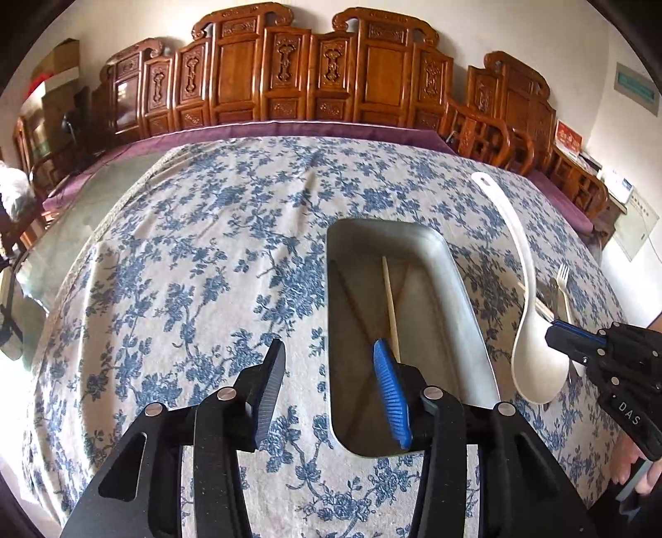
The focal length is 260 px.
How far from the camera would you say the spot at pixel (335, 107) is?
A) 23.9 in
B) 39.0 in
B)
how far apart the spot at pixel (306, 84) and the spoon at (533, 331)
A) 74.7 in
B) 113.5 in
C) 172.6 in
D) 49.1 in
D)
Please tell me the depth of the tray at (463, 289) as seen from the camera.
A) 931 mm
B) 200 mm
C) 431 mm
B)
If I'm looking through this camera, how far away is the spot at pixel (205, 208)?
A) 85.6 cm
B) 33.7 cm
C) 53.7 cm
B)
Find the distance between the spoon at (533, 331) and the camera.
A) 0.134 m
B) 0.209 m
A)
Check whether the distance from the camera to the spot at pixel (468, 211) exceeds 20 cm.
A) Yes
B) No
A)
